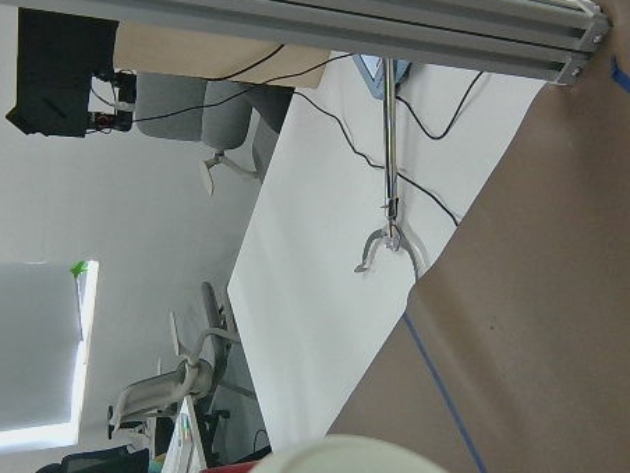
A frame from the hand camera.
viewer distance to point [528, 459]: 64 cm
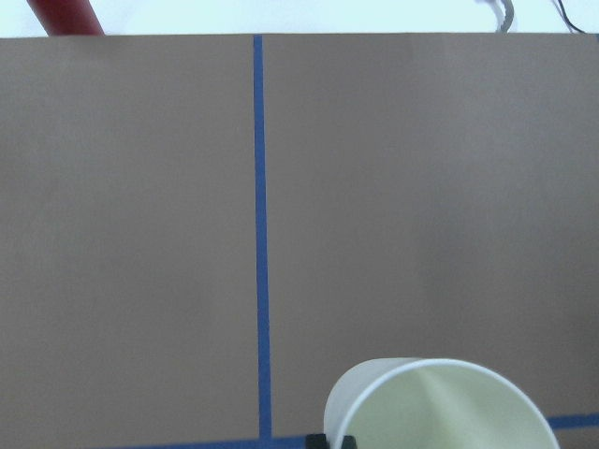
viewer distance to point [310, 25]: 59 cm
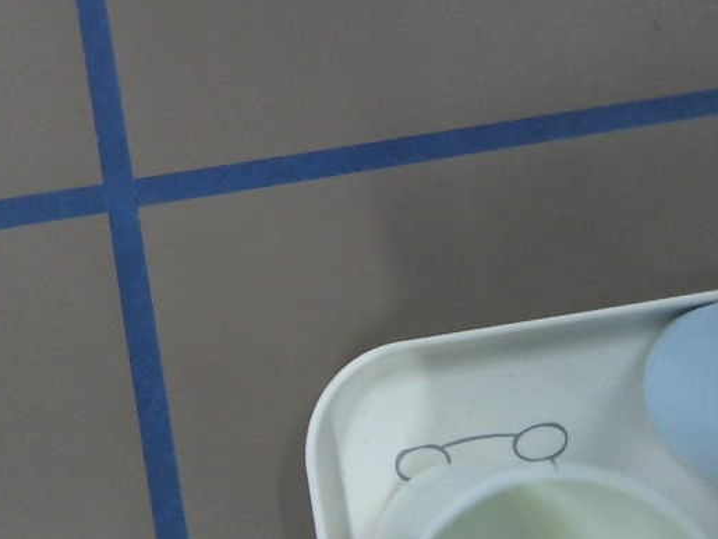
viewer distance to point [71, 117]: 22 cm
